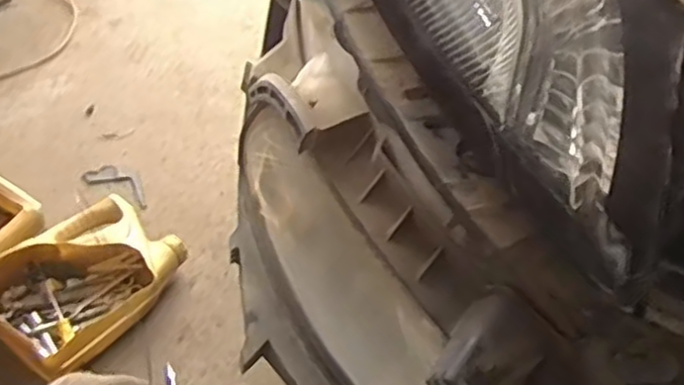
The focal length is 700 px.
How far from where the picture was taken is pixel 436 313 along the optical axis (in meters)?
0.29

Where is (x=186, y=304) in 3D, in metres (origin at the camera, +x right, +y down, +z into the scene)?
(-0.259, 0.187, 1.148)

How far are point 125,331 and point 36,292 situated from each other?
0.17 metres

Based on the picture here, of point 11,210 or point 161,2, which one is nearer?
point 11,210

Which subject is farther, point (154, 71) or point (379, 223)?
point (154, 71)

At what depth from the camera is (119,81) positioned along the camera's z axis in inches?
59.47

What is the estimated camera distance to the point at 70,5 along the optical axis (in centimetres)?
166.8

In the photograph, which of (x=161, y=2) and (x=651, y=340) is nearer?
(x=651, y=340)

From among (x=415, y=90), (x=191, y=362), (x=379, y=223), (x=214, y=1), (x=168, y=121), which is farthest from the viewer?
(x=214, y=1)

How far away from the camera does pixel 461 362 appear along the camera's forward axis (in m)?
0.27

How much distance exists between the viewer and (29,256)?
3.603 feet

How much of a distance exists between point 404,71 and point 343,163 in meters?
0.09

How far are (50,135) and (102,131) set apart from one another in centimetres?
10.5

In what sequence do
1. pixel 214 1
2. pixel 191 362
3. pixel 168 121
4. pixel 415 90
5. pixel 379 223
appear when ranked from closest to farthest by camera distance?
pixel 415 90, pixel 379 223, pixel 191 362, pixel 168 121, pixel 214 1

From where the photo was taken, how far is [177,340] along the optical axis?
1095mm

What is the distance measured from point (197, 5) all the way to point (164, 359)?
0.94 meters

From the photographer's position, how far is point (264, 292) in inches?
16.86

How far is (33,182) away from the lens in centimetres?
131.6

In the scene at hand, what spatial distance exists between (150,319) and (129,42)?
758mm

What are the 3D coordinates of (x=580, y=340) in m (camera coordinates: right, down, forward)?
(0.090, 0.056, 0.267)

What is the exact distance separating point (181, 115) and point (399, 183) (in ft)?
3.89

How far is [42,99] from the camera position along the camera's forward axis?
4.712 feet

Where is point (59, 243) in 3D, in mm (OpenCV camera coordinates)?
(-461, 84, 1119)
